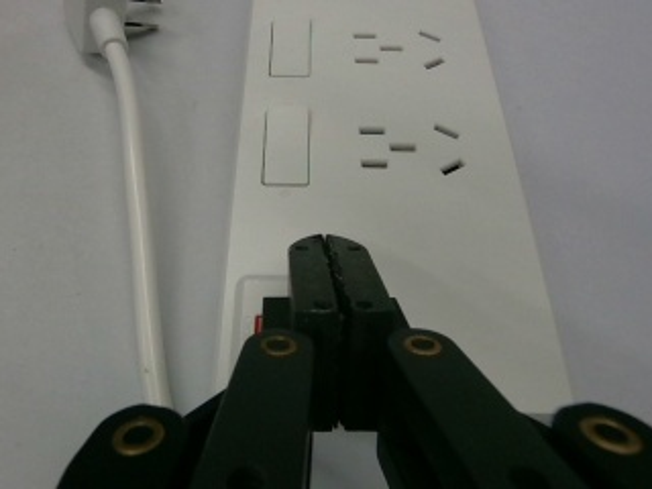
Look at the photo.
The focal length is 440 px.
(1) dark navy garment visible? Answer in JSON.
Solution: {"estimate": false}
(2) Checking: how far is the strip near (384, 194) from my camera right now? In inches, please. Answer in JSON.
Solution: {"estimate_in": 5.1}
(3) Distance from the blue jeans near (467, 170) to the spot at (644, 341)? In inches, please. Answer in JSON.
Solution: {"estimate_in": null}
